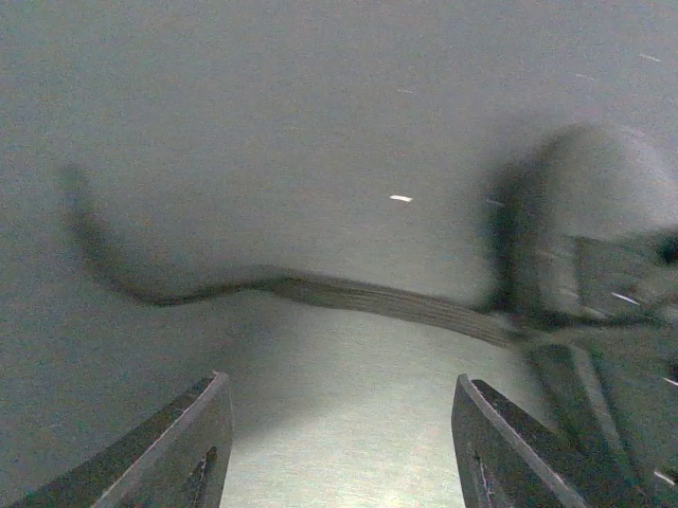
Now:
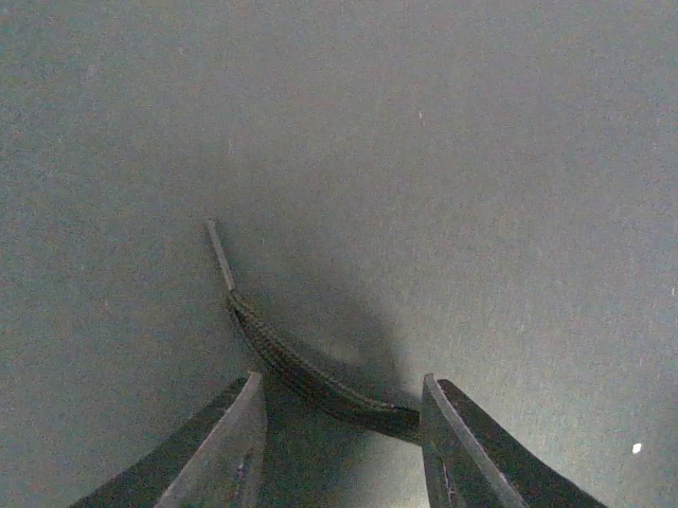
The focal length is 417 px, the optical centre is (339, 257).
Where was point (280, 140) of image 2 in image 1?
[73, 23]
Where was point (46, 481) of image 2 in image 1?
out of view
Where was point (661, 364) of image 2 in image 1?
[412, 141]
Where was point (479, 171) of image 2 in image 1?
[240, 28]
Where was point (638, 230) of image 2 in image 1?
[374, 54]
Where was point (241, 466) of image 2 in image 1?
on the gripper
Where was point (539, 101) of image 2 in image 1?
out of view
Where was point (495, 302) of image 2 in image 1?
[273, 114]
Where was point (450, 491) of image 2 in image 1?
on the gripper
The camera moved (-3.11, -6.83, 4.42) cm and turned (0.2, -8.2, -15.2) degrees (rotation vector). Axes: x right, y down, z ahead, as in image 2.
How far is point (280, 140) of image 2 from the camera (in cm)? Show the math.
Same point in image 1: (73, 23)
Lens distortion: small
Corrected for the turn = (73, 23) rotated by (-0.2, 8.2, 15.2) degrees = (214, -10)
Parallax in y = -10 − 140 = -150 px
Pixels from centre = -10 − 257 = -267 px
Depth = (focal length × move down − pixels from centre × move ahead) / parallax = (417 × (-6.83) − (-267) × 4.42) / (-150) = (-2848.11 − (-1180.14)) / (-150) = -1667.97 / (-150) = 11.1 cm
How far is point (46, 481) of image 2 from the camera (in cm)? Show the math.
Same point in image 1: out of view, so can't triangulate
Estimated depth ≈ 8.9 cm
